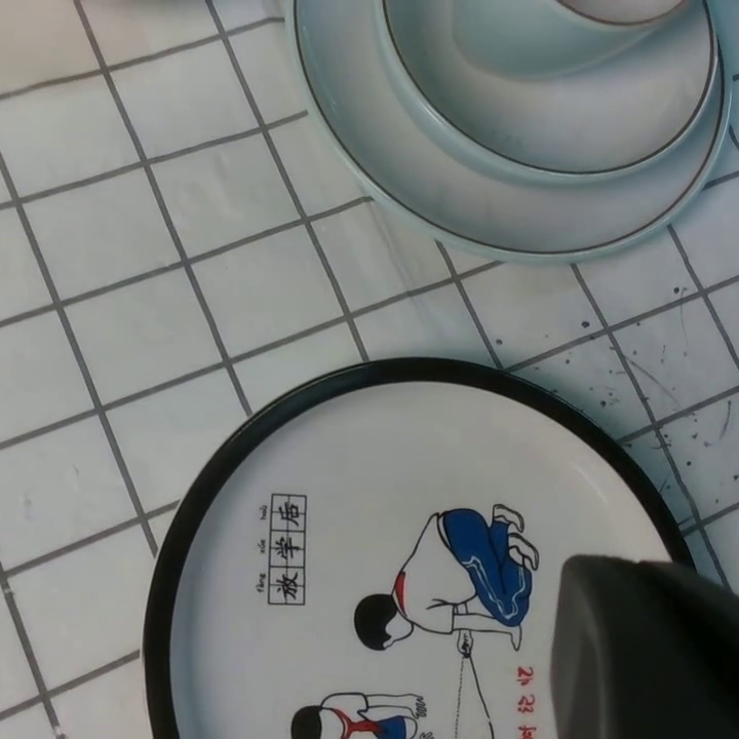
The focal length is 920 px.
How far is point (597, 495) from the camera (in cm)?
32.8
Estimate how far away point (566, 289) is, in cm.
35.9
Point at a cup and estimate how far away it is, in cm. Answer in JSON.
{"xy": [522, 37], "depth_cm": 31.1}
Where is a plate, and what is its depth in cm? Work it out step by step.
Location: (395, 504)
Opposite edges: (162, 549), (686, 549)
Span in the image = 686 − 162 = 524 px
Physical span ≈ 17.8 cm
Depth = focal length × physical span / span in the image = 920 × 17.8 / 524 = 31.3 cm
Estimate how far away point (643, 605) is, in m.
0.100
